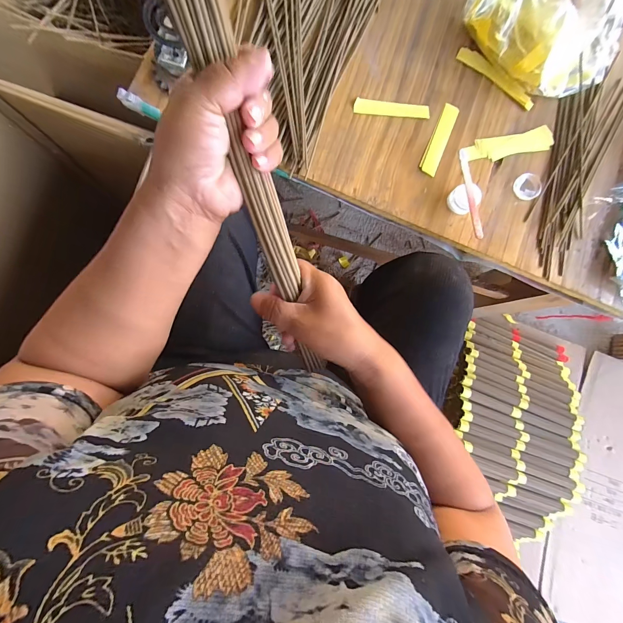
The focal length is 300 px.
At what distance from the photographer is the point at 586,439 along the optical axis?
86.1 centimetres

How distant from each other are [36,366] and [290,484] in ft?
0.691

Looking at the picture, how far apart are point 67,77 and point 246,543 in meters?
0.693

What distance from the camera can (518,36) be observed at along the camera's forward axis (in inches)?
15.78

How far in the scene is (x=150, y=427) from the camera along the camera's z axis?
0.172 m

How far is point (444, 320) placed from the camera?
1.250ft

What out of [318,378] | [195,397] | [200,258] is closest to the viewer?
[195,397]

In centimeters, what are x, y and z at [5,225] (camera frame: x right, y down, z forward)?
(-53.3, -14.9, 51.6)

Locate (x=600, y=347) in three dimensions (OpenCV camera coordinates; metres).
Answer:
(0.882, 0.111, 0.905)

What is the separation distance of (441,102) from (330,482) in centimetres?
51.2

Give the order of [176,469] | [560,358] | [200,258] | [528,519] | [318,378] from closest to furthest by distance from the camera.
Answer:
[176,469]
[200,258]
[318,378]
[528,519]
[560,358]

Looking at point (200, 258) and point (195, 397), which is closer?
point (195, 397)

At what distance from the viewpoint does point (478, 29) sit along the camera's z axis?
42.2 centimetres

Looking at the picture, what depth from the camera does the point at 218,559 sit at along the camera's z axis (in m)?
0.123

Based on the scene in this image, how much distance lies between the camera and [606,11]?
1.325ft

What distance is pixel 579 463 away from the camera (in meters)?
0.667

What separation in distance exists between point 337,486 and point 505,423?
26.72 inches

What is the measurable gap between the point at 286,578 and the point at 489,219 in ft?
1.544

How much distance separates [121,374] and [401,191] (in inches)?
15.50

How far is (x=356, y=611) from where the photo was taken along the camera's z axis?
114 millimetres

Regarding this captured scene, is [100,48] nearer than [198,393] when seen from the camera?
No

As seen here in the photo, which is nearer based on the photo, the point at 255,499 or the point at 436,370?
the point at 255,499

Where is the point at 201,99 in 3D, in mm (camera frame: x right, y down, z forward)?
(-65, -124, 174)
